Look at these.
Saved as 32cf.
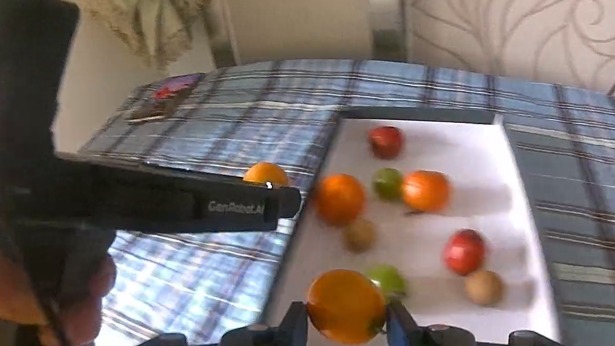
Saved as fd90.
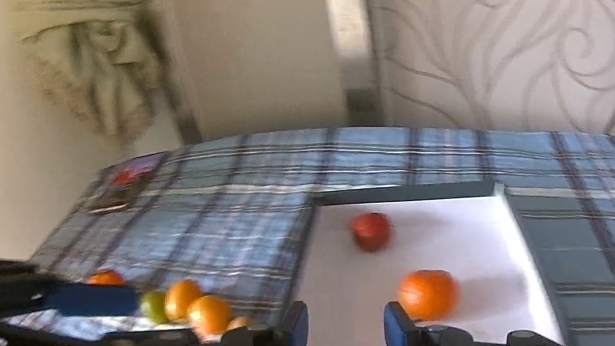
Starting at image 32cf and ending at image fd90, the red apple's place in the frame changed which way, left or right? Left
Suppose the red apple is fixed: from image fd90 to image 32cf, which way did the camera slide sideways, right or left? Left
